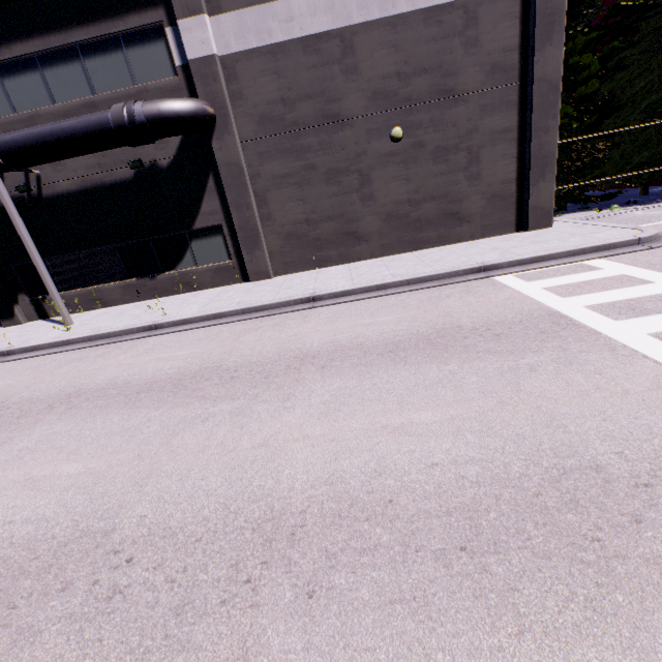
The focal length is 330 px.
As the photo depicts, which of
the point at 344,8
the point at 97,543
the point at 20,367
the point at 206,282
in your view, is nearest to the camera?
the point at 97,543

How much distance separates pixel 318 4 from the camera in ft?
34.1

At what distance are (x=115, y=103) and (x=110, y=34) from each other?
6.33ft

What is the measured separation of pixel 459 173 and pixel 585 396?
10.5 metres

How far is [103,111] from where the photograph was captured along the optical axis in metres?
10.5

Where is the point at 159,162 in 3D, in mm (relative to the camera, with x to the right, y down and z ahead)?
(-6247, -6133, 12078)

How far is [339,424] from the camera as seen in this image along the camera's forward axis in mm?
4496

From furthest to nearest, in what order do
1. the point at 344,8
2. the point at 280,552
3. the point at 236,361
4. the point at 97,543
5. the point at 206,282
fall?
the point at 206,282 > the point at 344,8 > the point at 236,361 > the point at 97,543 > the point at 280,552

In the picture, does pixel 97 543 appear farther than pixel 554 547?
Yes

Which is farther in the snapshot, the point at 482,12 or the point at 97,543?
the point at 482,12

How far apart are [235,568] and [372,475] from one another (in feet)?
5.11

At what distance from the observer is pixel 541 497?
301 cm

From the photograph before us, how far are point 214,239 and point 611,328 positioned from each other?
12617mm

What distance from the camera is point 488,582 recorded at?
97.2 inches

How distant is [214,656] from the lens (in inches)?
93.0

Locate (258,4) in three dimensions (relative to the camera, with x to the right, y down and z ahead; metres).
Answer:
(-2.29, -10.25, 10.40)

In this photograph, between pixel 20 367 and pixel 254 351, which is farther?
pixel 20 367

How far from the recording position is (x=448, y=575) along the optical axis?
2562 mm

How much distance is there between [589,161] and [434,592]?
65.7 feet

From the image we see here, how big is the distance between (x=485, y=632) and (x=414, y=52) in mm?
14180

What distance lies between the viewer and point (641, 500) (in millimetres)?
2824

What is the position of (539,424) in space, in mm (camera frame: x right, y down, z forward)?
(2413, 1084, 3832)

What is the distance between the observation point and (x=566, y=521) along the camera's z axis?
2771mm
